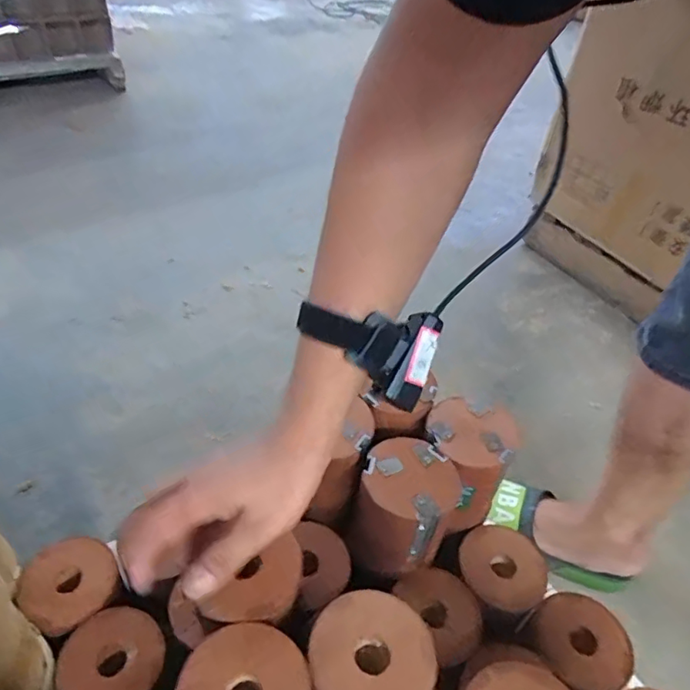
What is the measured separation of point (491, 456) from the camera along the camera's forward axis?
1.520 feet

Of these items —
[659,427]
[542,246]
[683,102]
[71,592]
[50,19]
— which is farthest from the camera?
[50,19]

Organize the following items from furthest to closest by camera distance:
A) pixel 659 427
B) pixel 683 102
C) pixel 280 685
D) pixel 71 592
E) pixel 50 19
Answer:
1. pixel 50 19
2. pixel 683 102
3. pixel 659 427
4. pixel 71 592
5. pixel 280 685

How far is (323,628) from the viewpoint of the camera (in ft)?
1.125

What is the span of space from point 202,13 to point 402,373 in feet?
8.154

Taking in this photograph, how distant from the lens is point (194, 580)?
33.1cm

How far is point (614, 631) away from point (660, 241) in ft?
2.613

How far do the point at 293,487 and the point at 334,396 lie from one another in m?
0.062

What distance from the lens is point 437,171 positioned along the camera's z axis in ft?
1.053

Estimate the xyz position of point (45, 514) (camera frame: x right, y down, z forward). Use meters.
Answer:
(-0.404, 0.228, 0.702)

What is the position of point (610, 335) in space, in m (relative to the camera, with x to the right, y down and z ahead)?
(0.511, -0.018, 1.065)

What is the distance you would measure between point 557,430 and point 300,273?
1.877 feet

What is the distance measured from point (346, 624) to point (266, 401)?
555 millimetres

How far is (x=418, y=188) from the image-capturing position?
32.3cm

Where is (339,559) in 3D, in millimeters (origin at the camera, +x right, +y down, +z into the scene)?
(-5, 192, 480)

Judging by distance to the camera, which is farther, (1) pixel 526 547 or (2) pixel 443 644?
(1) pixel 526 547

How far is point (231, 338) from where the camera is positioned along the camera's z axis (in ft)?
3.320

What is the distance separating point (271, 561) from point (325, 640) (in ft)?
0.200

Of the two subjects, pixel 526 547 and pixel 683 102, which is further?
pixel 683 102

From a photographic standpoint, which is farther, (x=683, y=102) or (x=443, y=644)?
(x=683, y=102)

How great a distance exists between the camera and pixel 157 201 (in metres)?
1.524

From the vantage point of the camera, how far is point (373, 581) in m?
0.474

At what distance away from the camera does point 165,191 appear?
1561mm
